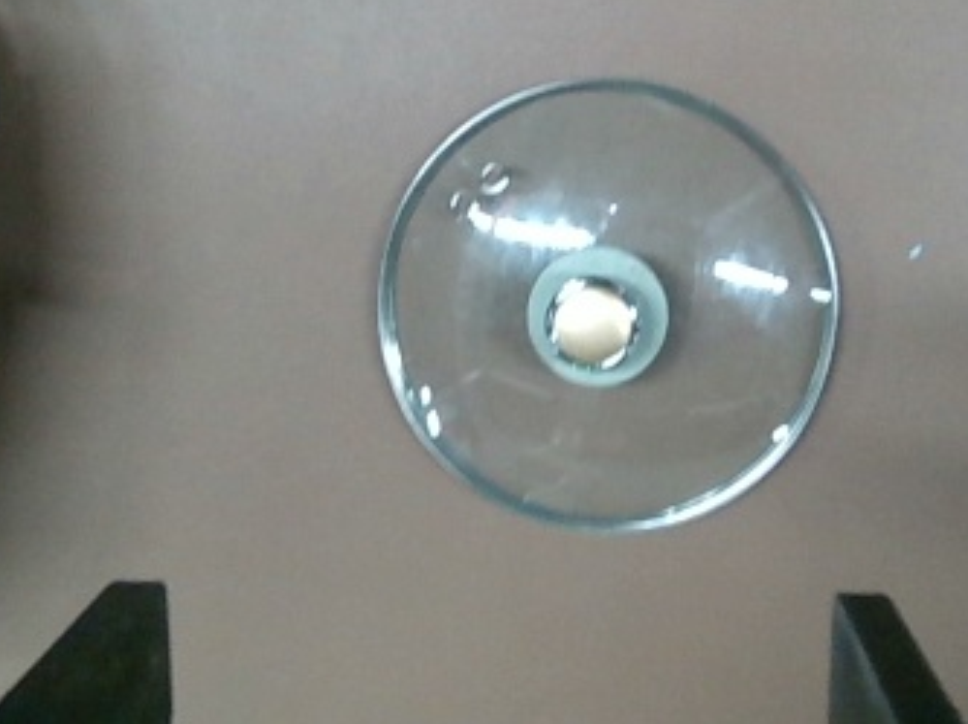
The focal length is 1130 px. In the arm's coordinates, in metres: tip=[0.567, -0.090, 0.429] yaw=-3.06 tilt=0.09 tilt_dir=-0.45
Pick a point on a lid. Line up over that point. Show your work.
Lid: at (608, 303)
Where the gripper would land: (618, 324)
Gap right in the picture ≈ -0.004 m
Gap up in the picture ≈ 0.009 m
Picture right, in the arm's axes = (cos(yaw), sin(yaw)) = (cos(-3.06), sin(-3.06)) = (-0.997, -0.082)
Picture up, in the arm's axes = (-sin(yaw), cos(yaw)) = (0.082, -0.997)
Move = gap right · picture right + gap up · picture up = -0.004 · (-0.997, -0.082) + 0.009 · (0.082, -0.997) = (0.005, -0.009) m
Target = tip + move = (0.567, -0.090) + (0.005, -0.009) = (0.572, -0.099) m
Distance to move = √(0.005² + (-0.009)²) = 0.010 m
Already lined up (within 0.02 m)? 0.010 < 0.02, so yes
